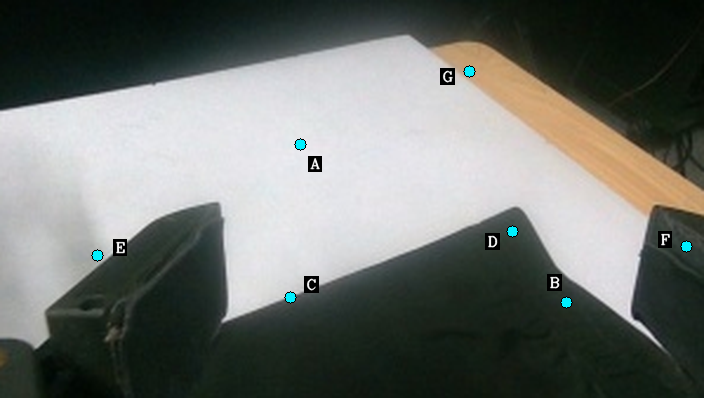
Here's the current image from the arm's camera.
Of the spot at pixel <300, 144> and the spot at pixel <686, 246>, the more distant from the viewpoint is the spot at pixel <300, 144>.
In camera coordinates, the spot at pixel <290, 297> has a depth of 267 millimeters.
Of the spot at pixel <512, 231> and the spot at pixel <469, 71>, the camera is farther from the spot at pixel <469, 71>.
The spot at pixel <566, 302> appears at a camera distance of 268 millimeters.
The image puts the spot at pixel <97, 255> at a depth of 287 millimeters.
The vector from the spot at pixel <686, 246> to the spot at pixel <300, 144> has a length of 312 millimeters.
